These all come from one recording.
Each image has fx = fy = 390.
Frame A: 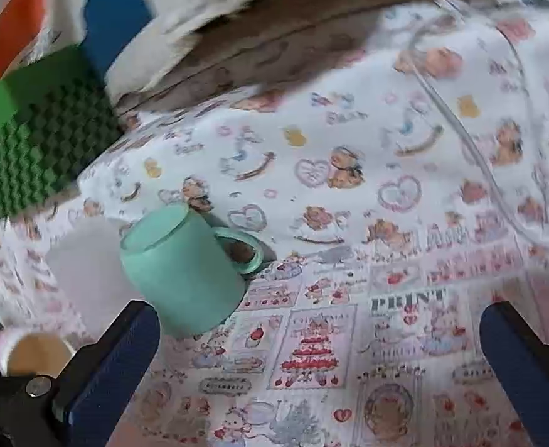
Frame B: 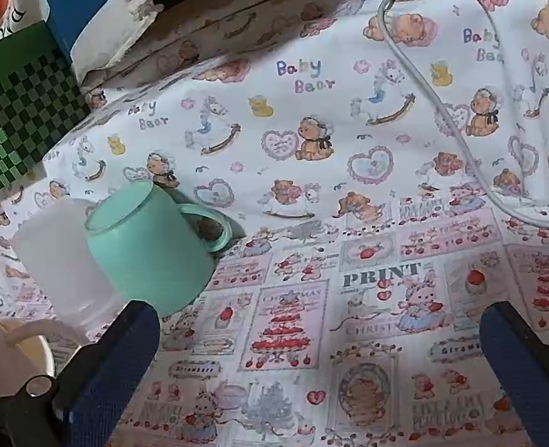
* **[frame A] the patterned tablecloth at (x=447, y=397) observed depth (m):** 0.181
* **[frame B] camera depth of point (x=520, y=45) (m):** 0.200
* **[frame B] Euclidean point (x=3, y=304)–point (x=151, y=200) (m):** 0.434
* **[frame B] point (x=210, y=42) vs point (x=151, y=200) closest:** point (x=151, y=200)
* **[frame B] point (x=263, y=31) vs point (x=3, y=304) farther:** point (x=3, y=304)
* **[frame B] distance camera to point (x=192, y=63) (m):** 0.364
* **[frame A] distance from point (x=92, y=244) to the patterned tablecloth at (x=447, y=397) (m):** 0.320
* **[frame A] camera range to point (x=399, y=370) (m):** 0.211
